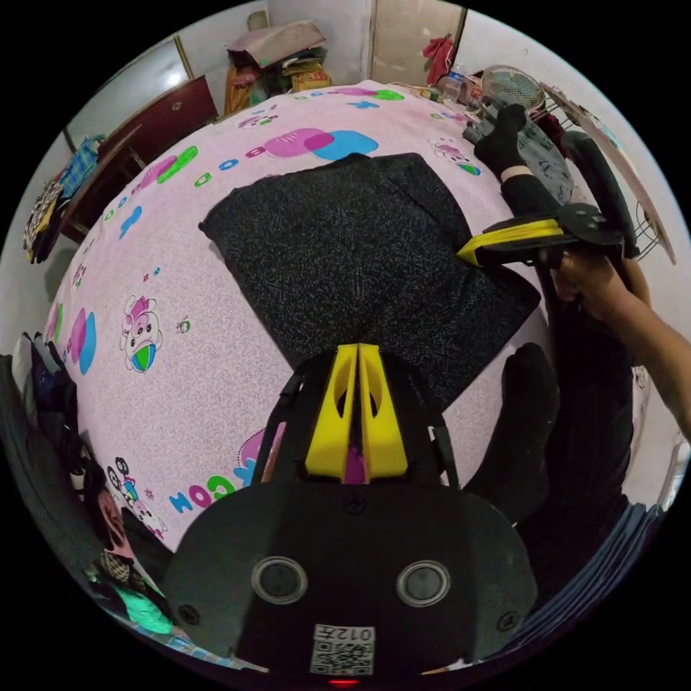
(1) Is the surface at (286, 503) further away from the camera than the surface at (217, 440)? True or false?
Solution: False
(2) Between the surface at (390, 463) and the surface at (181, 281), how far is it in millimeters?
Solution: 348 millimetres
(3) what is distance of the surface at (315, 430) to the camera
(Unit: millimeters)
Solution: 74 millimetres
